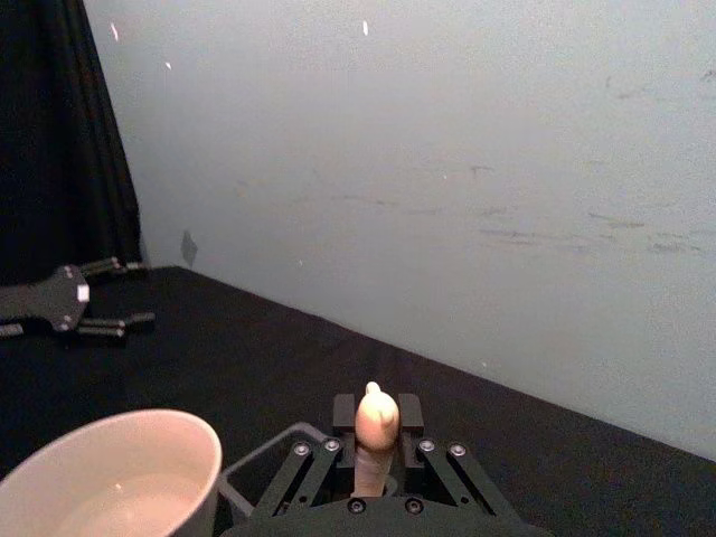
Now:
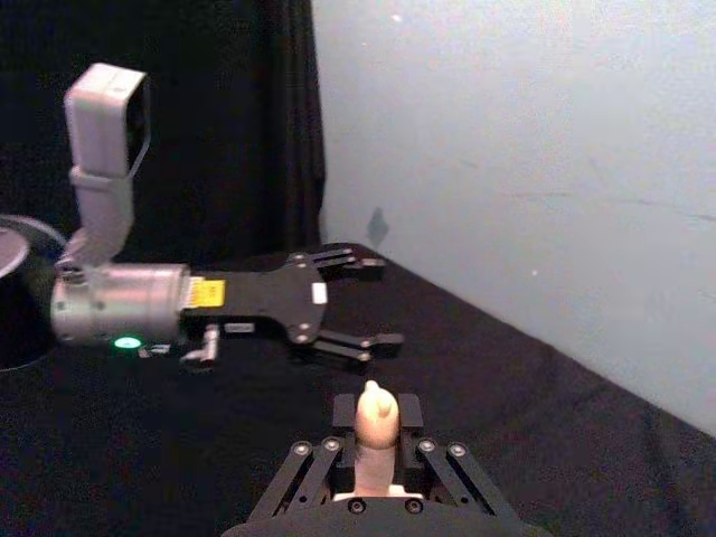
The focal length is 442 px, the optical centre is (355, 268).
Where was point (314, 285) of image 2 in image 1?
[79, 288]
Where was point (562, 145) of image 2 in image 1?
[296, 162]
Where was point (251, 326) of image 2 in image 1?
[18, 326]
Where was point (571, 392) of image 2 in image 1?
[326, 345]
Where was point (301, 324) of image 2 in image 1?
[64, 317]
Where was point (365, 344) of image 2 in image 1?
[121, 323]
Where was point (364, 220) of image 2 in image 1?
[177, 244]
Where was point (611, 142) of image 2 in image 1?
[322, 157]
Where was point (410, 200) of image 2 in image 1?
[208, 219]
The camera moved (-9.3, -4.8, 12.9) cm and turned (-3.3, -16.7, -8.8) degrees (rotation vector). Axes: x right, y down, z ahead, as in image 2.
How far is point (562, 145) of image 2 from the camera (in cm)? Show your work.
In image 1: (296, 162)
Lens distortion: small
Corrected for the turn = (296, 162) rotated by (3.3, 16.7, 8.8) degrees = (445, 136)
Shift in x = 445 - 562 = -117 px
Pixels from centre = 445 - 355 = 90 px
Depth = (focal length * move right - pixels from centre * move ahead) / shift = (442 * (-9.3) - 90 * 12.9) / (-117) = (-4110.6 - 1161) / (-117) = -5271.6 / (-117) = 45.1 cm
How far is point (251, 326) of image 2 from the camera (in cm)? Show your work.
In image 1: (18, 326)
Lens distortion: small
Corrected for the turn = (18, 326) rotated by (3.3, 16.7, 8.8) degrees = (187, 258)
Shift in y = 258 - 326 = -68 px
Pixels from centre = 258 - 268 = -10 px
Depth = (focal length * move down - pixels from centre * move ahead) / shift = (442 * (-4.8) - (-10) * 12.9) / (-68) = (-2121.6 - (-129)) / (-68) = -1992.6 / (-68) = 29.3 cm
